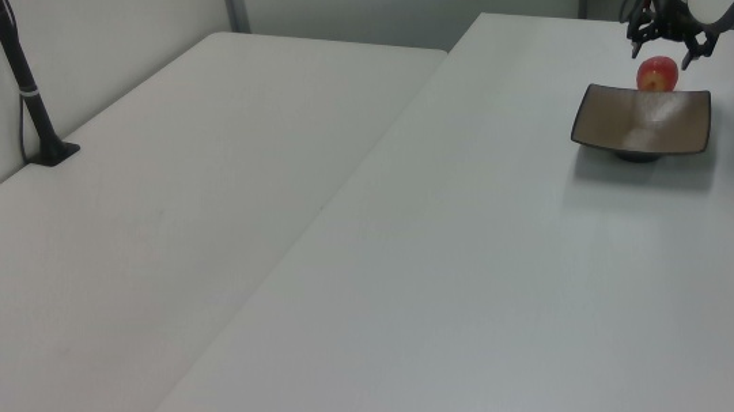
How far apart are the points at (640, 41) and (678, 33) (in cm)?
6.6
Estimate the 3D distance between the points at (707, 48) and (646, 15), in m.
0.129
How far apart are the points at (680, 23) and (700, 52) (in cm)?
10.6
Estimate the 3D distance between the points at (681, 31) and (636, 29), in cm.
7.5
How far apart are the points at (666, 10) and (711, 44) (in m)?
0.112
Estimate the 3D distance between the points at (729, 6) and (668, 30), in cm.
25.2
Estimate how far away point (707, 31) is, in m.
1.421
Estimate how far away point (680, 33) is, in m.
1.425
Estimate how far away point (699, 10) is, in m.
1.198
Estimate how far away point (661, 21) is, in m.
1.411
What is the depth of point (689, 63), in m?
1.480
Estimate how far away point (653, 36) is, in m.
1.435
